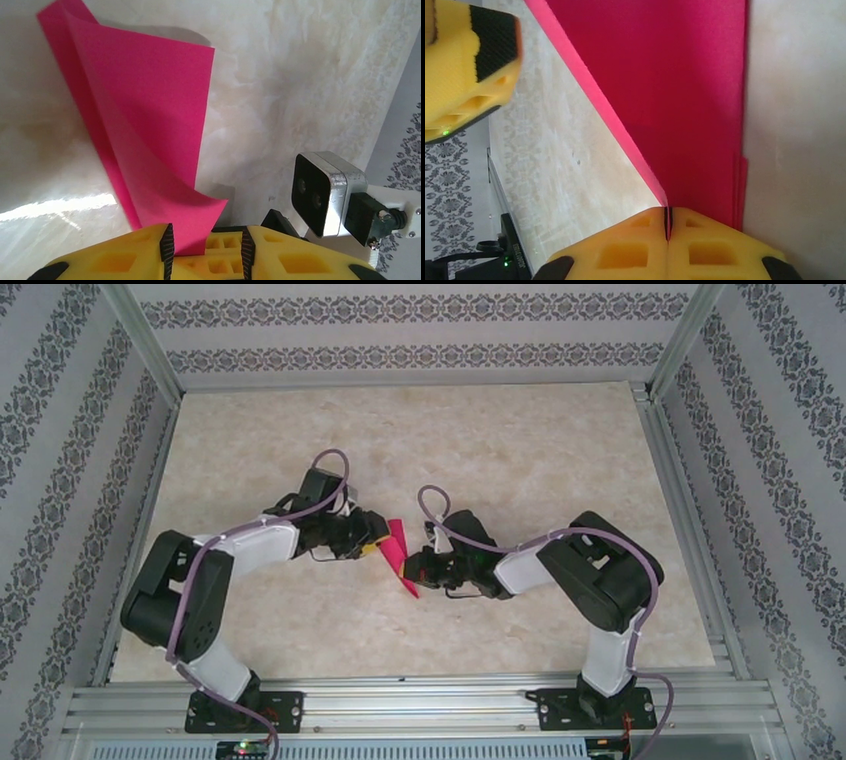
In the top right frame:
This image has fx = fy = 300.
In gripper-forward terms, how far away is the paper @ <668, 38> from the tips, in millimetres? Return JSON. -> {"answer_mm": 13}
